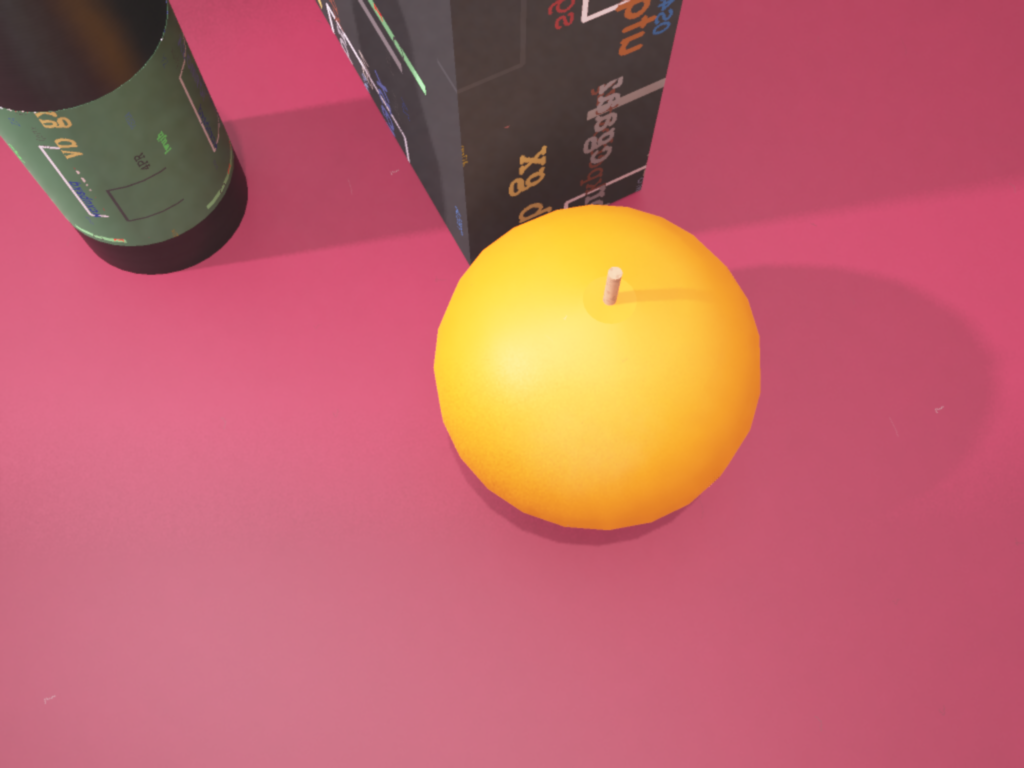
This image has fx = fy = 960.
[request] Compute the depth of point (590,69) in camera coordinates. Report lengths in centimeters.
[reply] around 20.3 cm
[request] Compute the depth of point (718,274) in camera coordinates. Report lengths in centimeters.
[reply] around 19.0 cm
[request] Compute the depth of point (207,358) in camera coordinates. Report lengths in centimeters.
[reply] around 24.4 cm
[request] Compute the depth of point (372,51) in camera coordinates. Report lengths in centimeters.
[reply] around 24.4 cm
